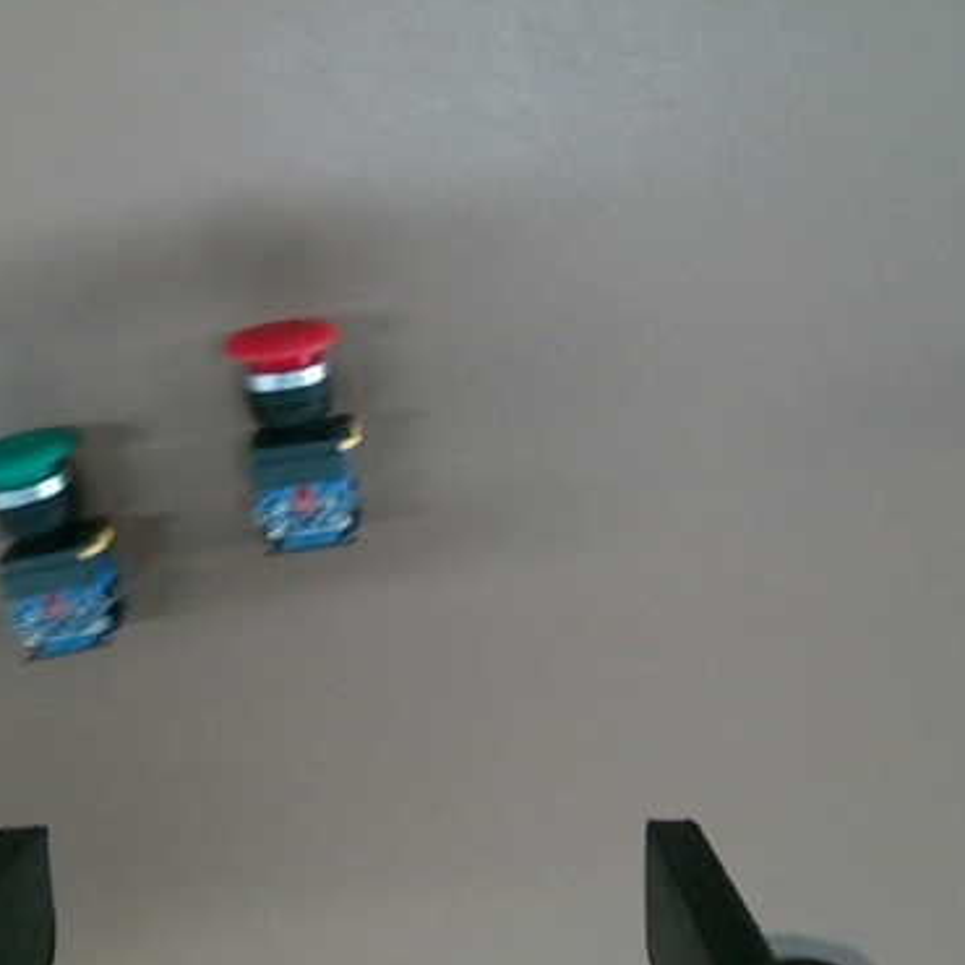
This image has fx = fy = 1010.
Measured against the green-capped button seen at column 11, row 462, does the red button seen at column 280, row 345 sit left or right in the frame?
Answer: Right.
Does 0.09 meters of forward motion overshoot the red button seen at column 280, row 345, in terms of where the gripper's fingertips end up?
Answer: Nope.
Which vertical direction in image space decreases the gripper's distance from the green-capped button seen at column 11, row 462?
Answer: Up.
